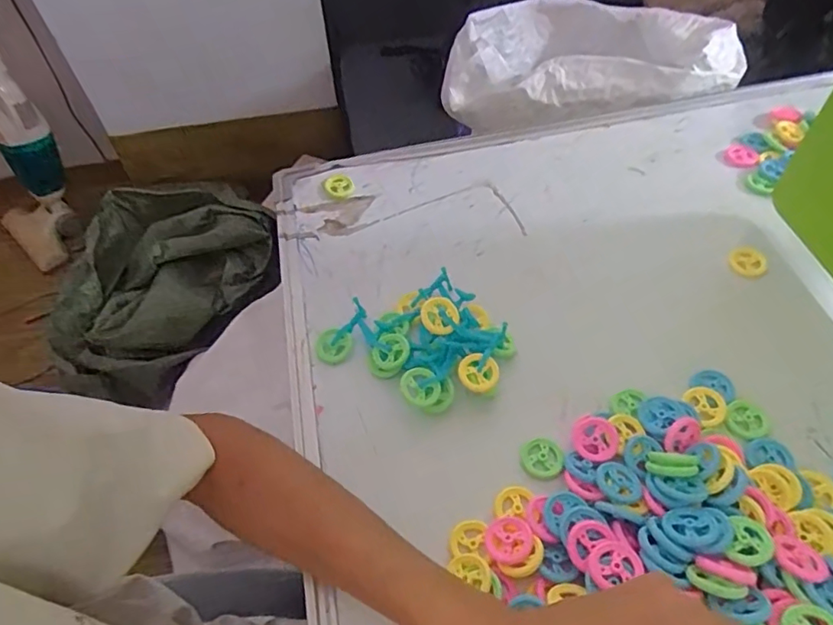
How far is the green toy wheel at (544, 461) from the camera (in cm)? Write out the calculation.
Endpoints: (519, 458), (564, 458)
True span: about 3.1 cm
Span in the image = 564 - 519 = 45 px
Focal length: about 550 px
Distance from the camera = focal length * true span / span in the image = 550 * 3.1 / 45 = 37.9 cm
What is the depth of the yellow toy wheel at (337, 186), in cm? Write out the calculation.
Endpoints: (322, 186), (354, 186)
True span: about 3.3 cm
Span in the image = 354 - 322 = 32 px
Distance from the camera = focal length * true span / span in the image = 550 * 3.3 / 32 = 56.7 cm
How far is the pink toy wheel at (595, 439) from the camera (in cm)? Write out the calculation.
Endpoints: (570, 439), (620, 439)
True span: about 3.4 cm
Span in the image = 620 - 570 = 50 px
Distance from the camera = focal length * true span / span in the image = 550 * 3.4 / 50 = 37.4 cm
